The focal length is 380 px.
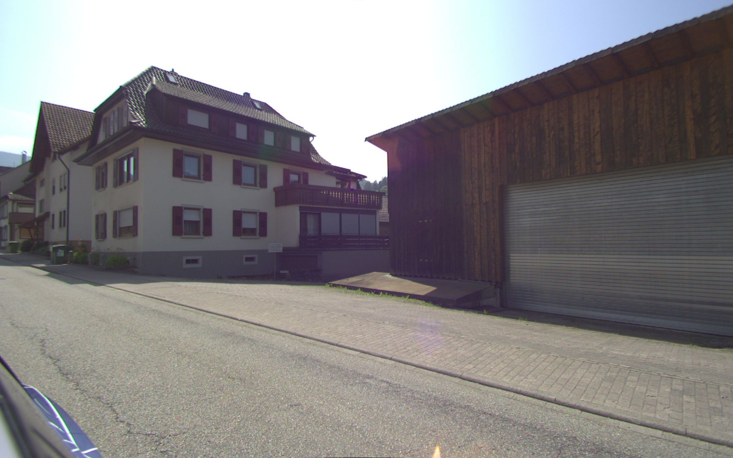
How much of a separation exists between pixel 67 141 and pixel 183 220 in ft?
53.8

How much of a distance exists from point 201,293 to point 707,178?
1357 cm

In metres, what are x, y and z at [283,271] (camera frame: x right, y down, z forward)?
(-4.06, 2.27, 20.07)

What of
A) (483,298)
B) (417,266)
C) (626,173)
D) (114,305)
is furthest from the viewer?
(417,266)

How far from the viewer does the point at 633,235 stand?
34.9 feet

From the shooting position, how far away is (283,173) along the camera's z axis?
25.3 m

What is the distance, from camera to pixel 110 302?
371 inches

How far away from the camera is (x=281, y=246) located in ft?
65.6

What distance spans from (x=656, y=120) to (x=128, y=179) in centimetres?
2295

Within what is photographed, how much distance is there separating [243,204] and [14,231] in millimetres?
35840

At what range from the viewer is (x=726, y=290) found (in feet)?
29.9

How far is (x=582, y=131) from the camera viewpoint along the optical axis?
37.5 feet

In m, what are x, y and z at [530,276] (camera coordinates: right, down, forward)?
(5.77, 1.62, 12.96)

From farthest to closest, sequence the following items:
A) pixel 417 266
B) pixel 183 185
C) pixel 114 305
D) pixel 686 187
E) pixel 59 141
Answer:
pixel 59 141 → pixel 183 185 → pixel 417 266 → pixel 686 187 → pixel 114 305

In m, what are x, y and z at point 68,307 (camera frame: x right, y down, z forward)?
(-6.53, 1.73, 8.52)

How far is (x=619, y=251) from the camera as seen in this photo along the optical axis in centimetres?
1087

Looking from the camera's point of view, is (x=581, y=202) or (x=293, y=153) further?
(x=293, y=153)

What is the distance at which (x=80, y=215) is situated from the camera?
29088 millimetres

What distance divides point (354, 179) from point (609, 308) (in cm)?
2193

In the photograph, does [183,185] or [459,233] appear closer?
[459,233]

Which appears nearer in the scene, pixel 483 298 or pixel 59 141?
pixel 483 298

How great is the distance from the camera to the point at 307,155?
27168 millimetres

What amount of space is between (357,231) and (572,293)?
52.5 ft
